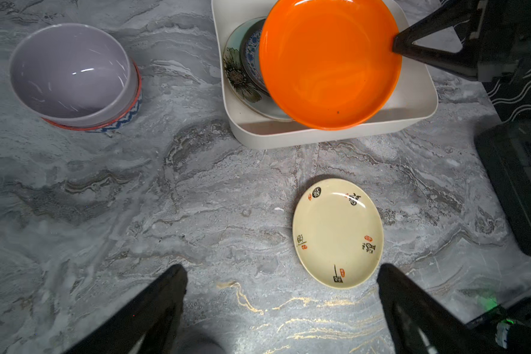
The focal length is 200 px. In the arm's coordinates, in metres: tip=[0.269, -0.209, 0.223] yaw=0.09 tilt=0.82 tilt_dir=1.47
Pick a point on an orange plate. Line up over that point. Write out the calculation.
Orange plate: pixel (331, 65)
Spot straight below the gripper: (251, 252)
Error right in the picture ≈ 0.078 m
Error up in the picture ≈ 0.203 m
Picture right, in the arm's axes = (cos(yaw), sin(yaw)) = (cos(0.09), sin(0.09)) = (0.996, 0.090)
Picture up, in the arm's axes = (-sin(yaw), cos(yaw)) = (-0.090, 0.996)
Move = error right × picture right + error up × picture up = 0.078 × (0.996, 0.090) + 0.203 × (-0.090, 0.996) = (0.059, 0.209) m
New position = tip + move = (0.269, -0.209) + (0.059, 0.209) = (0.328, 0.000) m
Distance to move = √(0.059² + 0.209²) = 0.217 m
Lined up to begin with (within 0.02 m)? 0.217 ≥ 0.02, so no
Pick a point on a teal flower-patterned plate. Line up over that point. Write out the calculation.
Teal flower-patterned plate: pixel (247, 90)
Spot straight below the gripper: (251, 252)
Error right in the picture ≈ -0.020 m
Error up in the picture ≈ 0.237 m
Picture right, in the arm's axes = (cos(yaw), sin(yaw)) = (cos(0.09), sin(0.09)) = (0.996, 0.090)
Picture up, in the arm's axes = (-sin(yaw), cos(yaw)) = (-0.090, 0.996)
Move = error right × picture right + error up × picture up = -0.020 × (0.996, 0.090) + 0.237 × (-0.090, 0.996) = (-0.041, 0.234) m
New position = tip + move = (0.269, -0.209) + (-0.041, 0.234) = (0.228, 0.025) m
Distance to move = √((-0.041)² + 0.234²) = 0.238 m
Lined up to begin with (within 0.02 m)? 0.238 ≥ 0.02, so no
